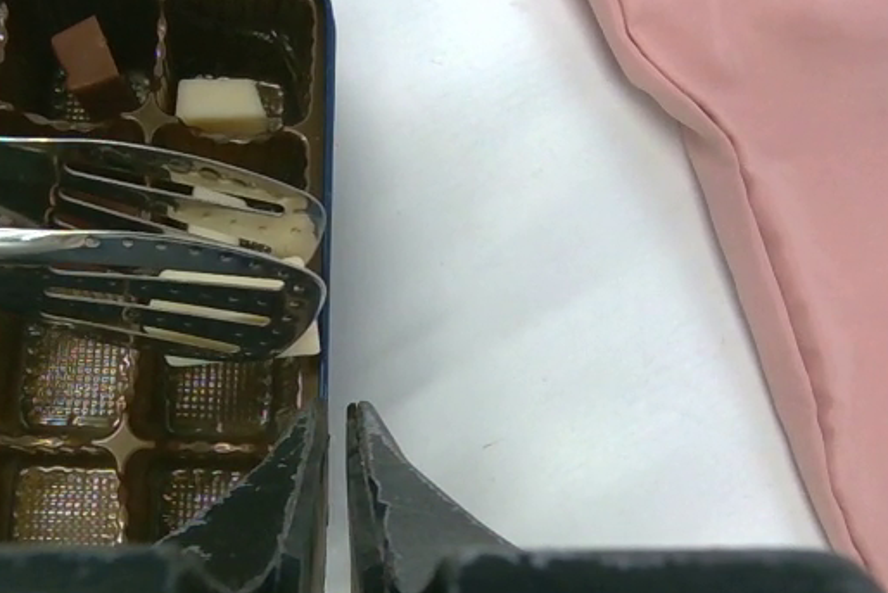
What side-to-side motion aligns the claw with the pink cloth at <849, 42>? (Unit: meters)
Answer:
0.185 meters right.
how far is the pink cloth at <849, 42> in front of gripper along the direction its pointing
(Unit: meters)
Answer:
Approximately 0.169 meters.
